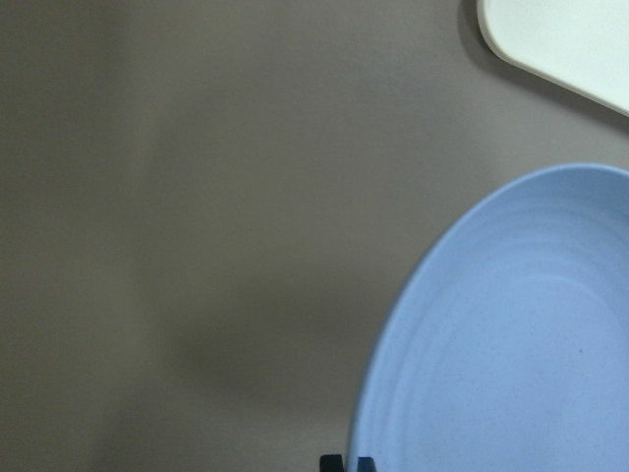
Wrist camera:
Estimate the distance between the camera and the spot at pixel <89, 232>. 22.0 centimetres
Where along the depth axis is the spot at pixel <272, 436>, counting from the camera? 26.4 centimetres
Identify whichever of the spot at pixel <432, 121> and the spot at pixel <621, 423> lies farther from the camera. the spot at pixel <432, 121>
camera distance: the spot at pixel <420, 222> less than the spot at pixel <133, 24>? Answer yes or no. no
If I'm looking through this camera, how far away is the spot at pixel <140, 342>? 23.2 centimetres
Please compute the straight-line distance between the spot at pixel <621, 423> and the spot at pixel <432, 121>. 19.3 centimetres
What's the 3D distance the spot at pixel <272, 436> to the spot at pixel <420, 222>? 15.7 centimetres
